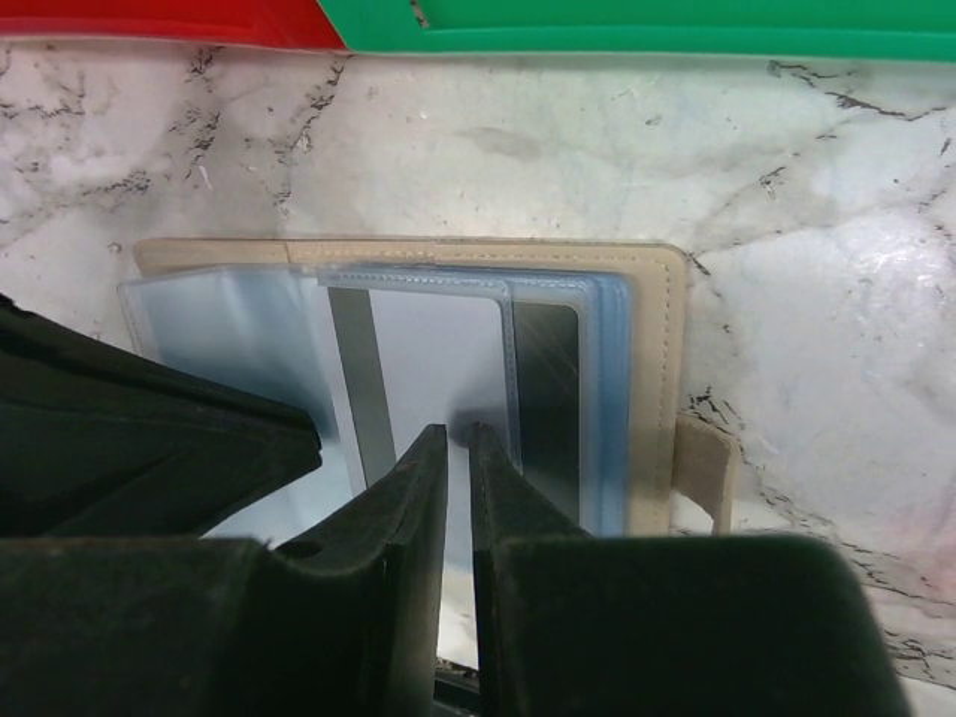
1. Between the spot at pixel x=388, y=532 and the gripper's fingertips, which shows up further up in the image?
The gripper's fingertips are further up in the image.
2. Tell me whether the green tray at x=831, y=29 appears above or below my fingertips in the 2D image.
In the 2D image, the green tray at x=831, y=29 is above the fingertips.
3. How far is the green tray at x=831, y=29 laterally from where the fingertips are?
I'd say 50 millimetres to the right.
